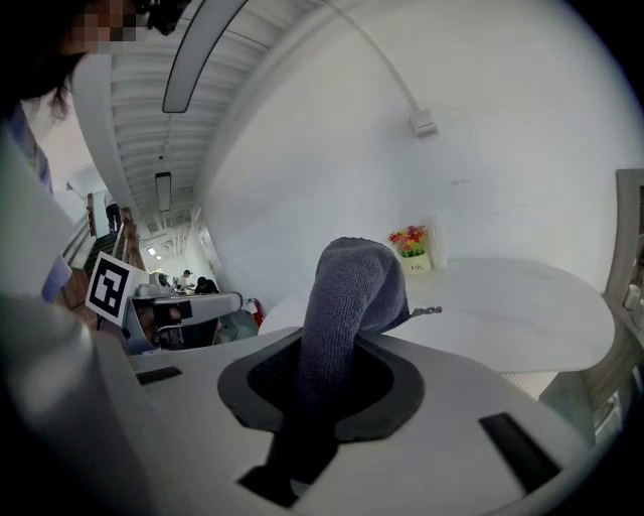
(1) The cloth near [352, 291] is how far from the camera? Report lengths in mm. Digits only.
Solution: 93
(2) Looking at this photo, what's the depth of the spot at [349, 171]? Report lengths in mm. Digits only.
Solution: 690
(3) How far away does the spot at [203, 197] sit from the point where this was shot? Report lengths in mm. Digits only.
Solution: 1997
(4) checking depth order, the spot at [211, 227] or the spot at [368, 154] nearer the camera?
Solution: spot at [368, 154]
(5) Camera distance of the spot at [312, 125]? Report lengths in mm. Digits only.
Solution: 693
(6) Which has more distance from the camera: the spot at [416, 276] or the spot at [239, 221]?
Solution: spot at [239, 221]
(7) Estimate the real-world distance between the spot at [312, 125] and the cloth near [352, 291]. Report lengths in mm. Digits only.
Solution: 949
